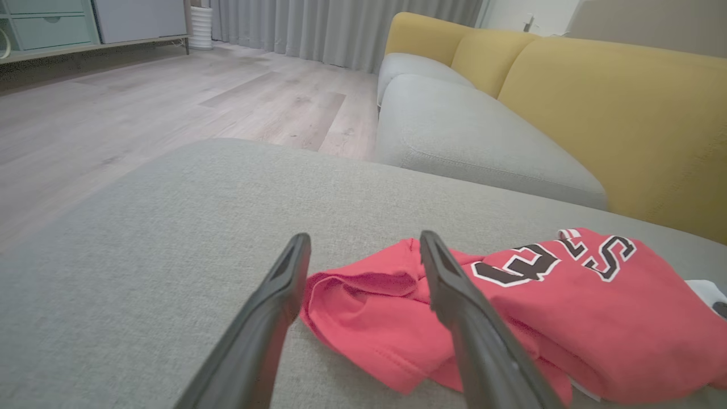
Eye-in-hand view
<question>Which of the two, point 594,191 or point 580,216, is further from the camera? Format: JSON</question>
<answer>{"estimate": "point 594,191"}</answer>
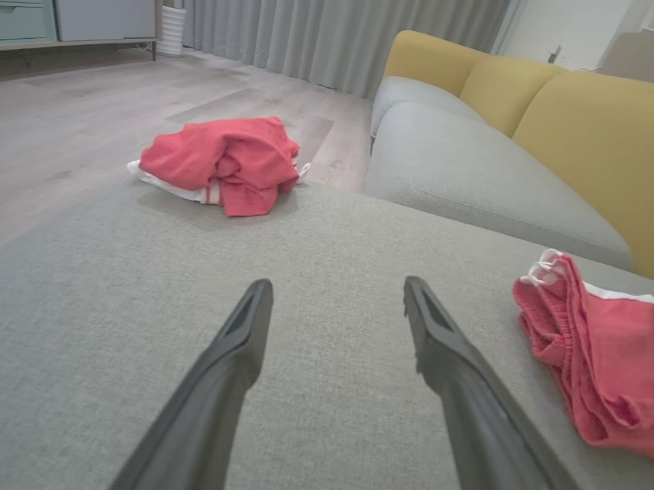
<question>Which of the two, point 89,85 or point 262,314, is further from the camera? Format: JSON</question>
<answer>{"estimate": "point 89,85"}</answer>
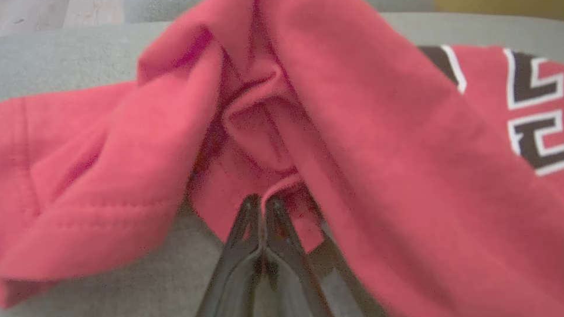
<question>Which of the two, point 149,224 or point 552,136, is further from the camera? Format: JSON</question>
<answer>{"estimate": "point 552,136"}</answer>
